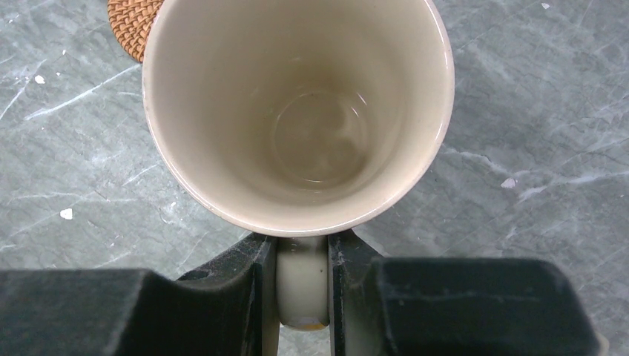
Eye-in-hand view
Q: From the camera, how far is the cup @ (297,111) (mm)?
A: 212 millimeters
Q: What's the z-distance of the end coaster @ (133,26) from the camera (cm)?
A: 24.1 centimeters
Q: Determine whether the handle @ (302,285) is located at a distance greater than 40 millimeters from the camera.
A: yes
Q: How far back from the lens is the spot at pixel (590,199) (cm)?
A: 23.3 centimeters
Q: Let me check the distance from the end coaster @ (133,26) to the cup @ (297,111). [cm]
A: 14.7 centimeters
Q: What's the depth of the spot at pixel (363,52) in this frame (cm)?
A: 14.4 centimeters
